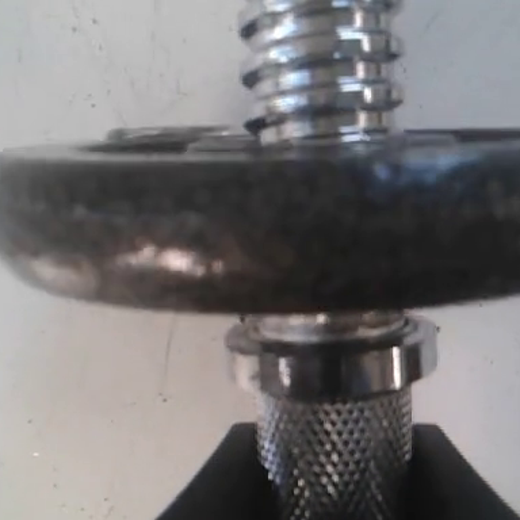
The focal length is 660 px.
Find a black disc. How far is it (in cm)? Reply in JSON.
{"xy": [187, 220], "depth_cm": 5.7}
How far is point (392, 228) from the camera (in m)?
0.057
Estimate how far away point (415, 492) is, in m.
0.098
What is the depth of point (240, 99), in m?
0.136
